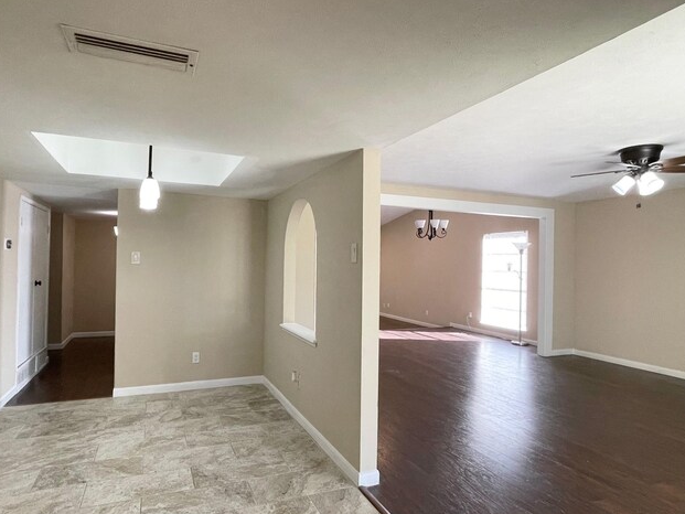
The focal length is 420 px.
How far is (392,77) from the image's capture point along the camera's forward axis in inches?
64.8

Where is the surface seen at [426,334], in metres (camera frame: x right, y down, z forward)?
(1.66, 1.54, 8.30)

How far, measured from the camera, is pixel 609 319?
19.9 ft

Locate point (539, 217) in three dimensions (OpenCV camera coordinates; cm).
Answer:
(298, -59, 634)

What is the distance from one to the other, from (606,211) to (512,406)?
12.2 ft

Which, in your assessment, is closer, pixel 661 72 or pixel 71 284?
pixel 661 72

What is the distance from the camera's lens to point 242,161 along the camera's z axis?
123 inches

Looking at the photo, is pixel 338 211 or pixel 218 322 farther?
pixel 218 322

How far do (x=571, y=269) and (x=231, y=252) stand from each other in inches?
204

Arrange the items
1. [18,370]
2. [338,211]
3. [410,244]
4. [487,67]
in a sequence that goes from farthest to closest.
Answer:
[410,244], [18,370], [338,211], [487,67]

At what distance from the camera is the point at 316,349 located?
10.9 feet

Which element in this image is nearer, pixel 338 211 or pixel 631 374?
pixel 338 211

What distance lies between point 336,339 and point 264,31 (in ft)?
6.89

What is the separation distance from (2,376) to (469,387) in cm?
470

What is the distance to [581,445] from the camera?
3.21 m

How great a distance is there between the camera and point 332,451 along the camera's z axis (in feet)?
9.73

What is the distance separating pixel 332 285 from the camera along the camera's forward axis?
3073mm

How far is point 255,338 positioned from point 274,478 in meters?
2.32

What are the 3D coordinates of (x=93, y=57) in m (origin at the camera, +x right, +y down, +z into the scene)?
(-0.91, -0.73, 1.53)

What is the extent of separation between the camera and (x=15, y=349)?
4.23m

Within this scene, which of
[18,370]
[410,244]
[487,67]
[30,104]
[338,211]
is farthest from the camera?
[410,244]

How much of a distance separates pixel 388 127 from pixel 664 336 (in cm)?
534

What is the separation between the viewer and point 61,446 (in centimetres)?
309
